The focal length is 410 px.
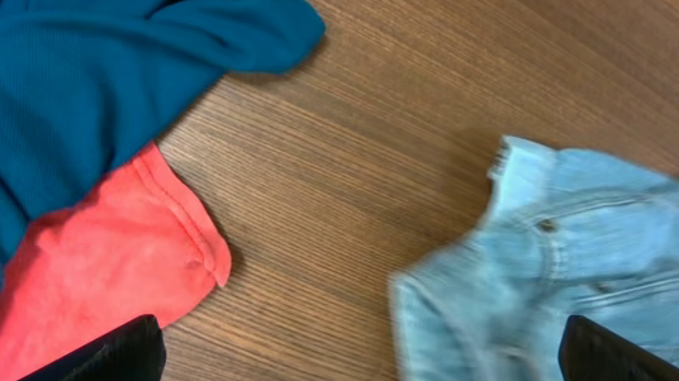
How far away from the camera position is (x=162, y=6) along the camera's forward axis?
0.21 metres

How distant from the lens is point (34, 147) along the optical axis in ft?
0.62

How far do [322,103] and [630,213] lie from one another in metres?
0.23

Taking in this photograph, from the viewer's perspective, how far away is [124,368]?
8.3 centimetres

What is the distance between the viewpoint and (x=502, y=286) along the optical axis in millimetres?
259

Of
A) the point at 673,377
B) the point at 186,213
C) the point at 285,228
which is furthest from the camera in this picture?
the point at 285,228

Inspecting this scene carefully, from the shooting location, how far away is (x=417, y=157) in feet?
0.84

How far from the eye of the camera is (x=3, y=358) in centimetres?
19.6

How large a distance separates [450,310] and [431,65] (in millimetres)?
156

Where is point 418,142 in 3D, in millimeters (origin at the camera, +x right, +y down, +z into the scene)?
(50, -30, 256)

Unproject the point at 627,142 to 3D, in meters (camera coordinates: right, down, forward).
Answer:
(0.216, -0.036, 0.293)

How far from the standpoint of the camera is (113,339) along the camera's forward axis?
81mm

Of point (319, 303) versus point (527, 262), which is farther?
point (527, 262)

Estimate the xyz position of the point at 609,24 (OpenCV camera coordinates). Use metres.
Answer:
(0.206, -0.127, 0.298)

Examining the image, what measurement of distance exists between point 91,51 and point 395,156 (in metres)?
0.17

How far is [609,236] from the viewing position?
27.7 cm

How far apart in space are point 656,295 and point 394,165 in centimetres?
22.5

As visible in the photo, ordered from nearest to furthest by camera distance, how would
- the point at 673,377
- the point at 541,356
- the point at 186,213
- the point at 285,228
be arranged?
1. the point at 673,377
2. the point at 186,213
3. the point at 285,228
4. the point at 541,356

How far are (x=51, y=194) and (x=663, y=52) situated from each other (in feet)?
1.38

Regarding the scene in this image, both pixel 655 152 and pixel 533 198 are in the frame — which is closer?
pixel 533 198

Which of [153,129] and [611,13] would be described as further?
[611,13]

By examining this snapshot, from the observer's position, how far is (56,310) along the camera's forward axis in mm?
204

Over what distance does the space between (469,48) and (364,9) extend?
7.5 cm
